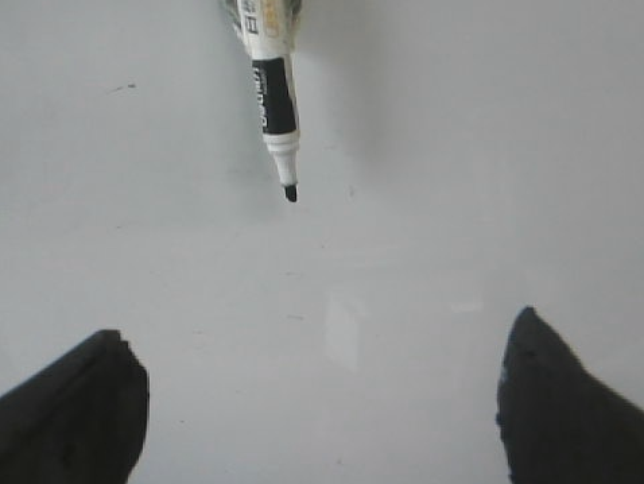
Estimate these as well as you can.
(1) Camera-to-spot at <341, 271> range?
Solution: It's 0.318 meters away.
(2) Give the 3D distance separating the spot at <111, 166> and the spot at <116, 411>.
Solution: approx 0.197 meters
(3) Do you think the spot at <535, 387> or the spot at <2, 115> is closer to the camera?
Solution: The spot at <535, 387> is closer.
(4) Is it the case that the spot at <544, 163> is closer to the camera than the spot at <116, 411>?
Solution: no
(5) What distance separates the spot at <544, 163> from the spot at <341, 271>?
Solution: They're about 0.106 meters apart.
